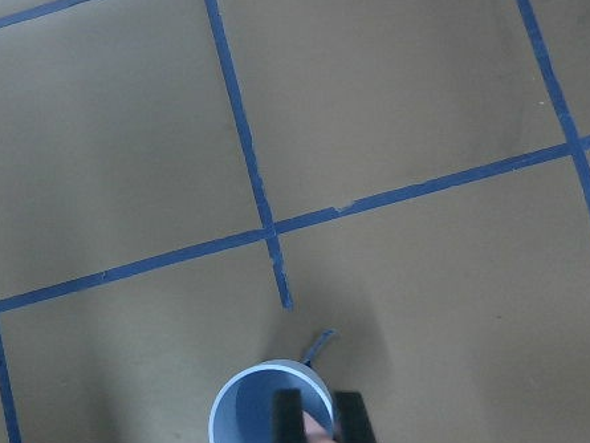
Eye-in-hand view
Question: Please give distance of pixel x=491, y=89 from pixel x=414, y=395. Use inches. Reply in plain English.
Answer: Pixel x=491, y=89 and pixel x=414, y=395 sit about 9.7 inches from each other.

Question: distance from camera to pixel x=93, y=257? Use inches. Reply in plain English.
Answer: The scene depth at pixel x=93, y=257 is 19.6 inches.

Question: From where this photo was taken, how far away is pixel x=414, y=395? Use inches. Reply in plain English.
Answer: From the viewpoint of this photo, pixel x=414, y=395 is 18.5 inches away.

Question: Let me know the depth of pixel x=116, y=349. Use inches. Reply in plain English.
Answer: The scene depth at pixel x=116, y=349 is 19.3 inches.

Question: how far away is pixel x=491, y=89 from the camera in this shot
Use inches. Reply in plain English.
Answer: The z-distance from the camera to pixel x=491, y=89 is 19.1 inches.

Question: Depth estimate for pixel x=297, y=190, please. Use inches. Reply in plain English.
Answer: From where the picture was taken, pixel x=297, y=190 is about 19.3 inches away.

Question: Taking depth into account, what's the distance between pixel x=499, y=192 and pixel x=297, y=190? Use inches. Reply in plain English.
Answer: A string stretched from pixel x=499, y=192 to pixel x=297, y=190 would measure 6.1 inches.

